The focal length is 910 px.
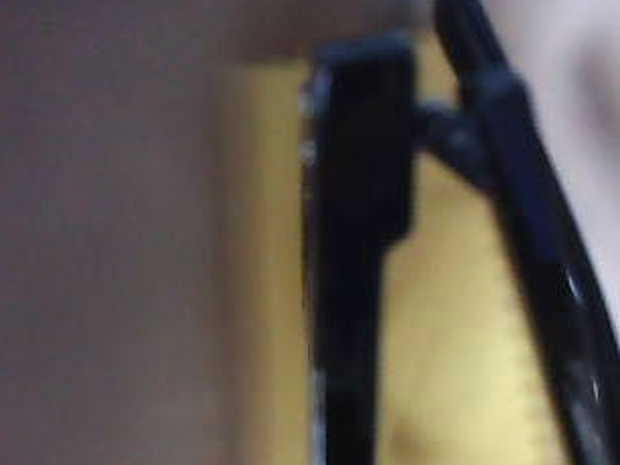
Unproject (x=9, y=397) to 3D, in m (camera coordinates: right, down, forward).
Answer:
(-0.031, 0.018, 0.101)

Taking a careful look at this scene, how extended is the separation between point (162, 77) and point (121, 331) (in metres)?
0.029

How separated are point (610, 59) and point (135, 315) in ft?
0.210

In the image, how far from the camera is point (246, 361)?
0.403ft

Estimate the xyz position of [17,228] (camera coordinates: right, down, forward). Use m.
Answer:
(-0.029, 0.000, 0.097)

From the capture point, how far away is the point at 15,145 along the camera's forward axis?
0.311 ft

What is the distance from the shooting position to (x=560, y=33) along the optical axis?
11.5cm

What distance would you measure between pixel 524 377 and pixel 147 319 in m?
0.056

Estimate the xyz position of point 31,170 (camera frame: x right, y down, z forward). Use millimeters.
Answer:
(-27, -6, 96)

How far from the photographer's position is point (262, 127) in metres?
0.115

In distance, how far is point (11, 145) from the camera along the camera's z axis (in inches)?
3.72

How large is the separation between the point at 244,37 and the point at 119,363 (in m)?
0.040

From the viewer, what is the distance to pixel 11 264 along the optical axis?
98 mm

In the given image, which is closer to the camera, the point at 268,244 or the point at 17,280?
the point at 17,280

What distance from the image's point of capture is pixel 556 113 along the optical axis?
0.118 meters

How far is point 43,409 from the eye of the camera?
104 mm

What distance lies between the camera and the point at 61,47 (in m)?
0.095
